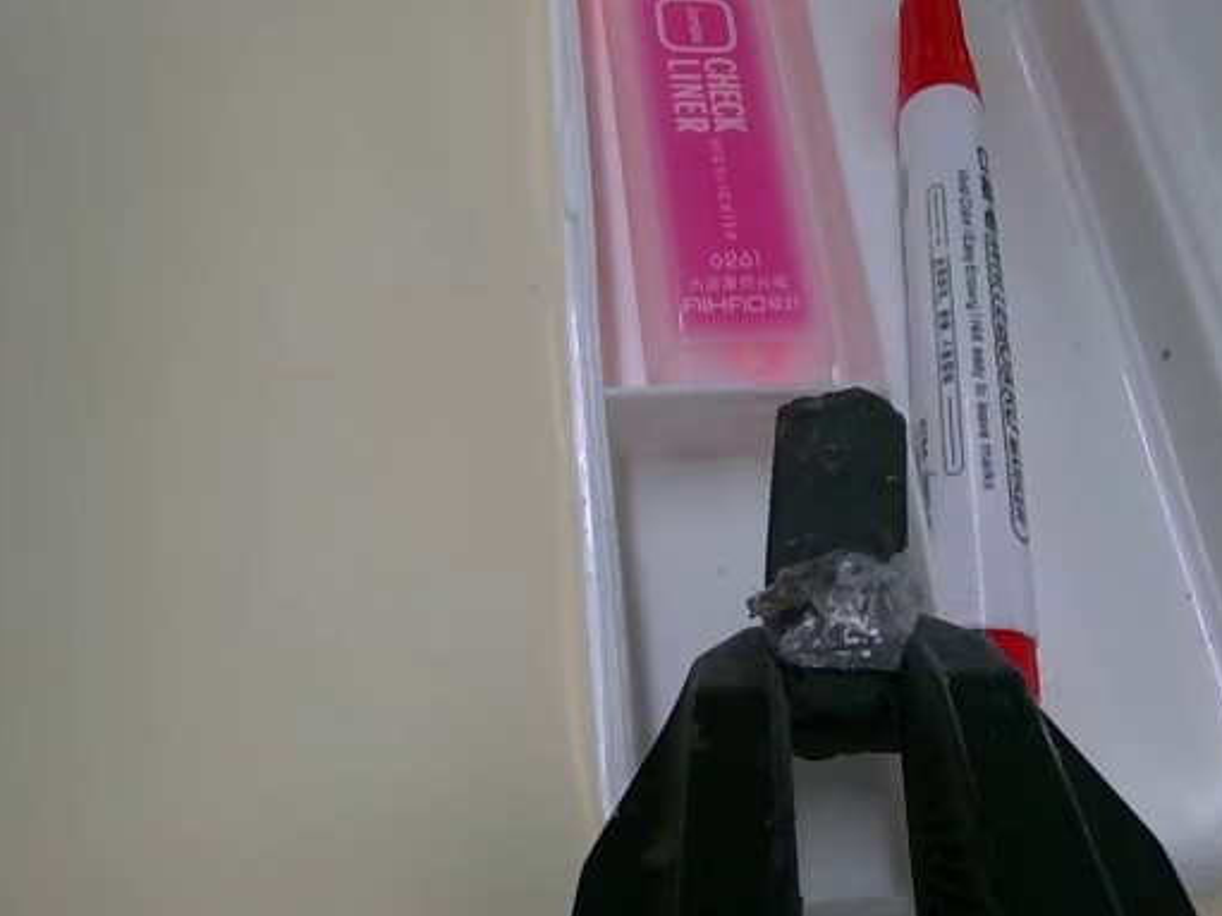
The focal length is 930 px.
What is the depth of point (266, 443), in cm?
12.0
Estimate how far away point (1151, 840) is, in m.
0.067
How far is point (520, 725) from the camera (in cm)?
11.2
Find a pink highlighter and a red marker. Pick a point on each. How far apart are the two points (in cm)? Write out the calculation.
Pink highlighter: pixel (732, 171), depth ≈ 13.2 cm
Red marker: pixel (964, 426), depth ≈ 12.5 cm
Offset in the image plane ≈ 4.9 cm
Depth offset = 13.2 - 12.5 = 0.7 cm
Straight-line distance = sqrt(offset in the image plane^2 + depth offset^2) = sqrt(4.9^2 + 0.7^2) = 4.9 cm
